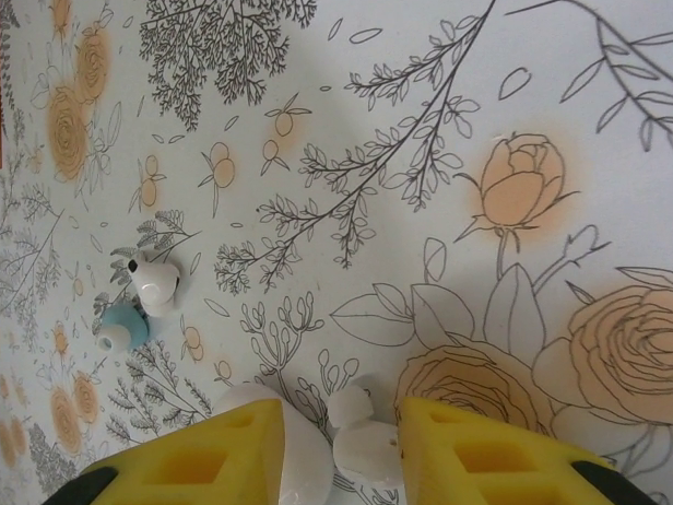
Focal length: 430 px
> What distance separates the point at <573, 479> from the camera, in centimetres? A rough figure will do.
Looks like 6 centimetres.
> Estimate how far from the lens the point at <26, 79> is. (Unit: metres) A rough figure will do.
Its depth is about 0.23 metres.
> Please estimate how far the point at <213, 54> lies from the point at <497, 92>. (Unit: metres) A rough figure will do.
Straight line: 0.09 metres.
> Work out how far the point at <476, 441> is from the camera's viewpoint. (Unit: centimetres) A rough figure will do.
The point at <476, 441> sits about 7 centimetres away.
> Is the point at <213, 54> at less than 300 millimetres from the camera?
Yep.
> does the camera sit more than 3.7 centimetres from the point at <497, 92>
Yep.
